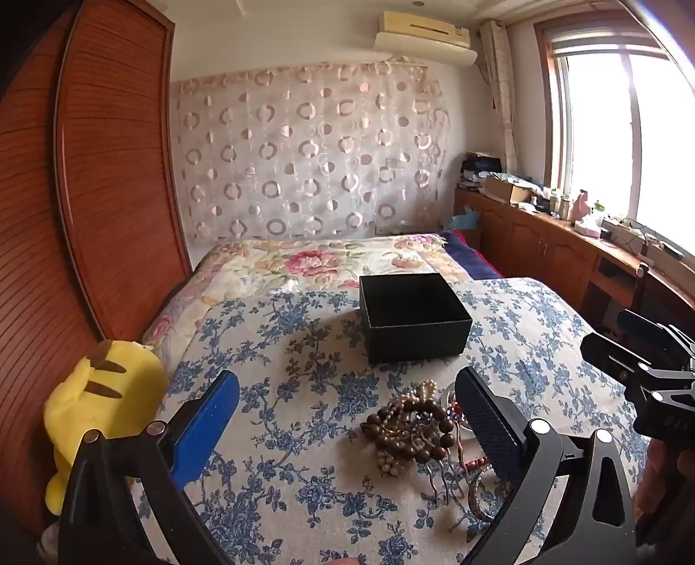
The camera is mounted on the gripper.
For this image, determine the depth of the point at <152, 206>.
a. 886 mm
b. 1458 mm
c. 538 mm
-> a
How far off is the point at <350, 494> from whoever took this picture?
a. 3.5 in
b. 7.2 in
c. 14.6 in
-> b
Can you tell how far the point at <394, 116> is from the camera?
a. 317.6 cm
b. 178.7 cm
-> b
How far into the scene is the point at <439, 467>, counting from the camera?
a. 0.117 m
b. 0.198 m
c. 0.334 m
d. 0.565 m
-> b
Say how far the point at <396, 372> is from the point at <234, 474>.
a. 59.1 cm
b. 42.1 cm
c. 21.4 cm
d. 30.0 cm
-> c
